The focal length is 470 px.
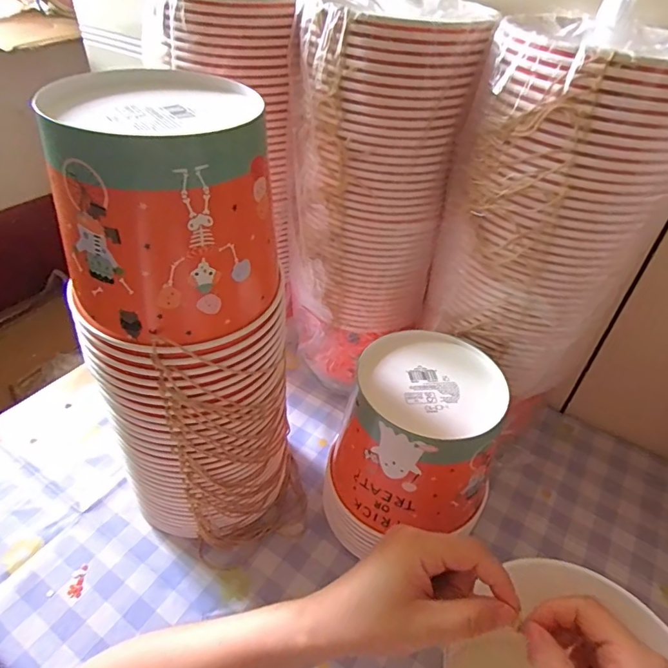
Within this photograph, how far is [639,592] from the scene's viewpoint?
47.7 cm

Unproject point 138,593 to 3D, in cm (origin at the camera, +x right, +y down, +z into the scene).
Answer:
(-18.3, 24.3, 44.2)

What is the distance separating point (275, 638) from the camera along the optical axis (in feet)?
0.904

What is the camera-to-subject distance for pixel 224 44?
17.00 inches

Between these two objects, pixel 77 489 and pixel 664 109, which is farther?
pixel 77 489

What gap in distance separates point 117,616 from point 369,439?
0.280 metres

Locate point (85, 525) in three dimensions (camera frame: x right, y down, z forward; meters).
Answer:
(-0.255, 0.197, 0.485)

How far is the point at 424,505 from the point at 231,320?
0.763 ft

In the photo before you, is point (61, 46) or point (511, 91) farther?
point (61, 46)

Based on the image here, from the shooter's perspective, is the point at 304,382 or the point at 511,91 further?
the point at 304,382

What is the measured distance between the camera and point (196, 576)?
456mm

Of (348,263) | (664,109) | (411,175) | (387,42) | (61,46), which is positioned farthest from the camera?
(61,46)

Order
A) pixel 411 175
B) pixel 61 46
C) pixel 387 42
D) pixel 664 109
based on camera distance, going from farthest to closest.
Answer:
pixel 61 46 > pixel 411 175 > pixel 387 42 > pixel 664 109

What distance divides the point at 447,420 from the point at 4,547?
44.6cm

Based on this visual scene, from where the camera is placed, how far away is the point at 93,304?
0.312 metres

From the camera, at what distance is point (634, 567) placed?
19.66 inches

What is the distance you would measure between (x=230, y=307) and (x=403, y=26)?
24.8cm

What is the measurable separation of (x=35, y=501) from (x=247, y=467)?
0.251 meters

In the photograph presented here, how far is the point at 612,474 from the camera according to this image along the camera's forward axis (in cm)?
58.5

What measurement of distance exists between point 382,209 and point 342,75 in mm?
120

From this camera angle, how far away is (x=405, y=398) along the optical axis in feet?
1.333

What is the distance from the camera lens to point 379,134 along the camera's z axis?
0.408m

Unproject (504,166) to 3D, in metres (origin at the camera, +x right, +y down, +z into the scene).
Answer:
(0.131, -0.129, 0.364)
